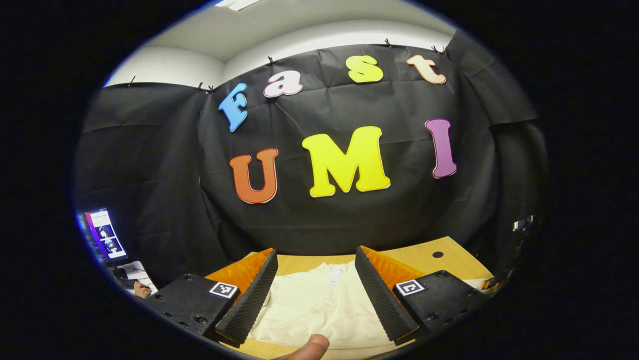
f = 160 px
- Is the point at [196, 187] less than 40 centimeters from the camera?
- Nope
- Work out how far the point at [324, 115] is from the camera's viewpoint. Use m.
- 0.644 meters
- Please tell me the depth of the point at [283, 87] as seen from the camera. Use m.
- 0.694 meters
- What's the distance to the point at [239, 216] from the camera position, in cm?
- 77.7 centimeters
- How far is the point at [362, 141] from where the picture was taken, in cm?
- 60.3 centimeters
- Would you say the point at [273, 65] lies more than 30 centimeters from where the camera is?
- Yep
